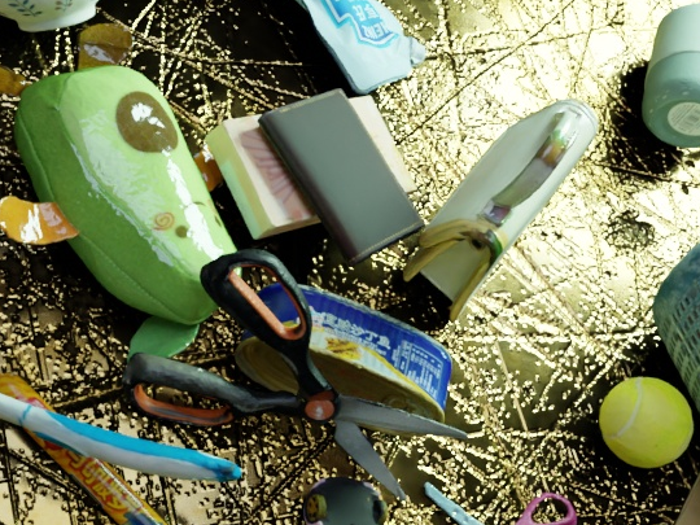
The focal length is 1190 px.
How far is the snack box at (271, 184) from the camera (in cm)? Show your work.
Edges: (224, 184), (390, 131)
Actual span across the line of sight ~ 12.7 cm
Span in the image = sqrt((390 - 224)**2 + (184 - 131)**2) = 174 px
Distance = focal length * actual span / span in the image = 1190 * 12.7 / 174 = 86.9 cm
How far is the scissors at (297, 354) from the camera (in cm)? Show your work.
Edges: (248, 249), (452, 437)
Actual span across the line of sight ~ 17.5 cm
Span in the image = sqrt((452 - 248)**2 + (437 - 249)**2) = 277 px
Distance = focal length * actual span / span in the image = 1190 * 17.5 / 277 = 75.2 cm
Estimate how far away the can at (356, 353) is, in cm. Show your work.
Edges: (241, 341), (450, 380)
Actual span across the line of sight ~ 14.4 cm
Span in the image = sqrt((450 - 241)**2 + (380 - 341)**2) = 213 px
Distance = focal length * actual span / span in the image = 1190 * 14.4 / 213 = 80.5 cm
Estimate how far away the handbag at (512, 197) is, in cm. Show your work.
Edges: (577, 101), (432, 285)
Actual span across the line of sight ~ 16.8 cm
Span in the image = sqrt((577 - 432)**2 + (285 - 101)**2) = 234 px
Distance = focal length * actual span / span in the image = 1190 * 16.8 / 234 = 85.4 cm
